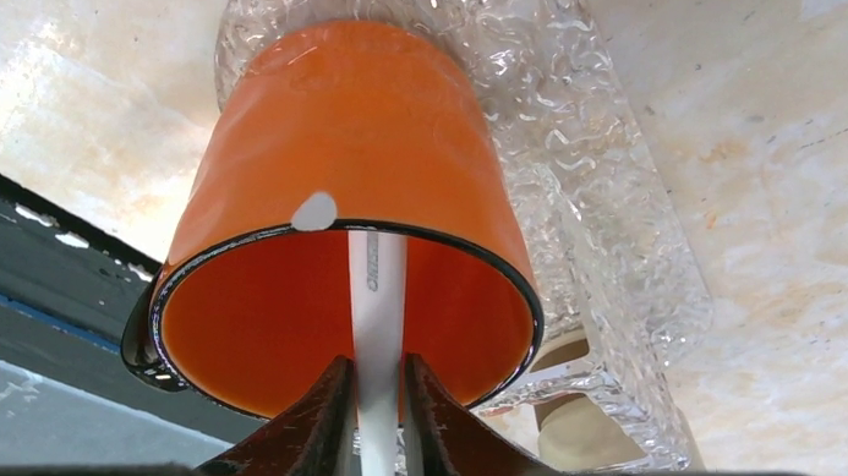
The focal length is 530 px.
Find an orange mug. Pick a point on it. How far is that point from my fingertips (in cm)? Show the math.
Where the fingertips would meet: at (379, 362), depth ≈ 14.9 cm
Orange mug: at (351, 126), depth ≈ 10.7 cm
Forward = object depth − fingertip depth = 10.7 − 14.9 = -4.2 cm
Right of the fingertips ≈ -0.4 cm
Down from the fingertips ≈ -5.3 cm
Total distance = √(forward² + right² + down²) = √((-4.2)² + (-0.4)² + (-5.3)²) = 6.8 cm
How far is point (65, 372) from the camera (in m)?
0.291
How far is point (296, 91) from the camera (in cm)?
12.0
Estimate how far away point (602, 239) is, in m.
0.224
